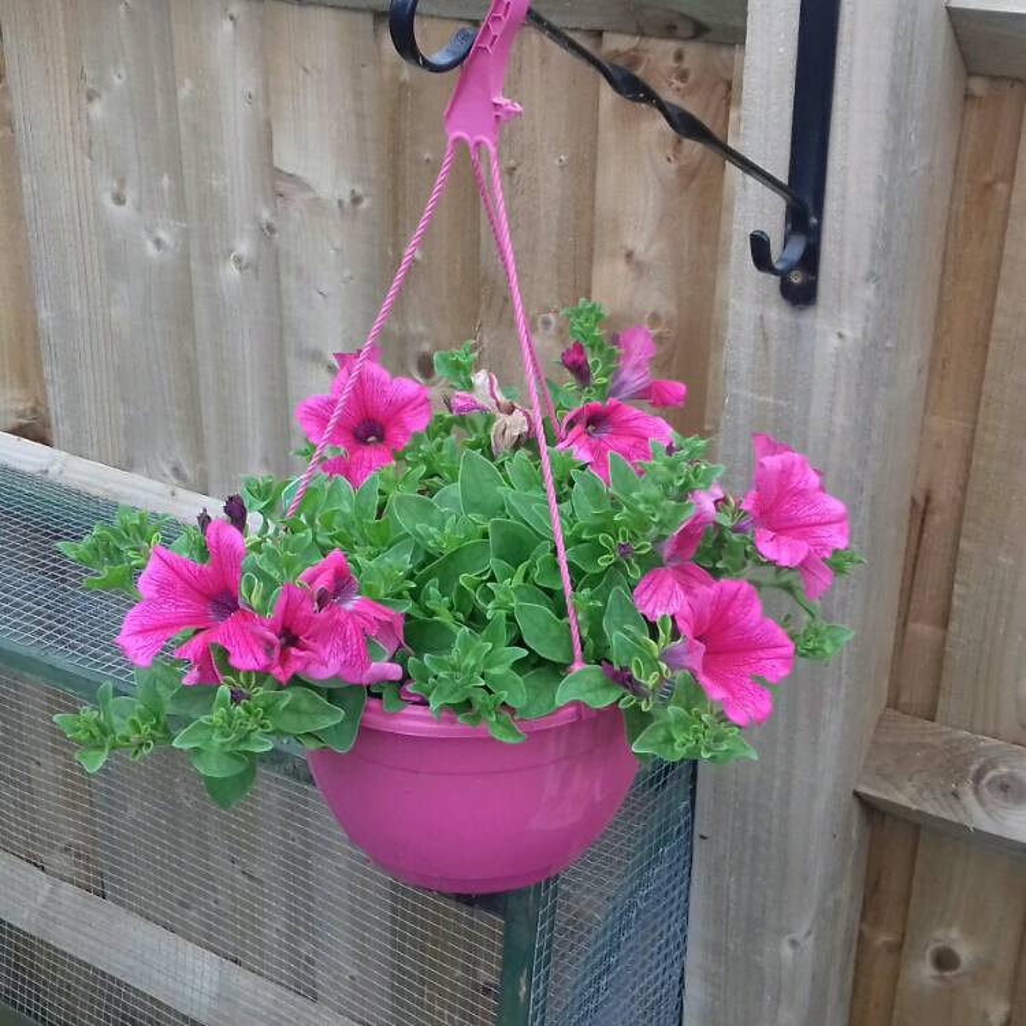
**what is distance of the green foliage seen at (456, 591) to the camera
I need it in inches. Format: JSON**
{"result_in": 62.9}

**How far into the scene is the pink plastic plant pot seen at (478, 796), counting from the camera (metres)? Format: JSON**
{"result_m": 1.571}

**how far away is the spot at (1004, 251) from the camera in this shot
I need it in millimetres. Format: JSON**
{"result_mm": 1832}

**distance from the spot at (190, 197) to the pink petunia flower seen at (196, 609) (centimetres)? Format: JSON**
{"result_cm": 92.9}

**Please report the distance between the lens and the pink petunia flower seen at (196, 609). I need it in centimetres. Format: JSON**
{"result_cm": 149.9}

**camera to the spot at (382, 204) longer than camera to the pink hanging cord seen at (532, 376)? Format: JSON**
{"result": true}

